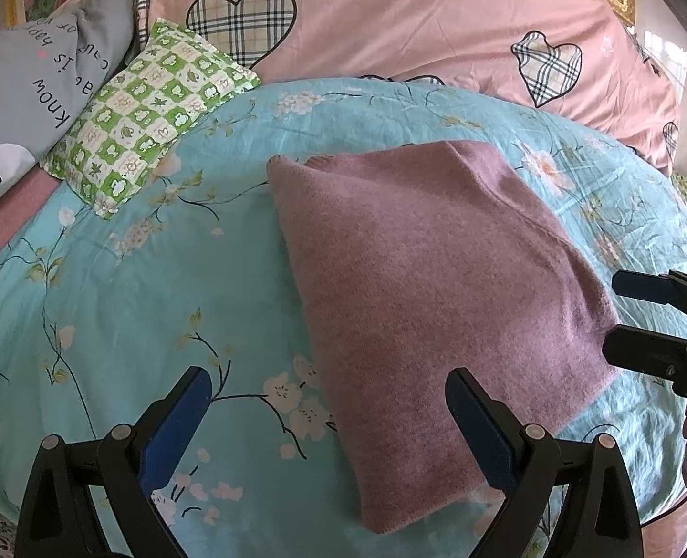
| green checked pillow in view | True |
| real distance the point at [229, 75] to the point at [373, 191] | 40.3 cm |
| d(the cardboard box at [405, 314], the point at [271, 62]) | Not found |
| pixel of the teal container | Teal container not visible |
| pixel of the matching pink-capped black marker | Not in frame |
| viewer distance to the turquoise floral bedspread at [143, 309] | 20.9 cm |
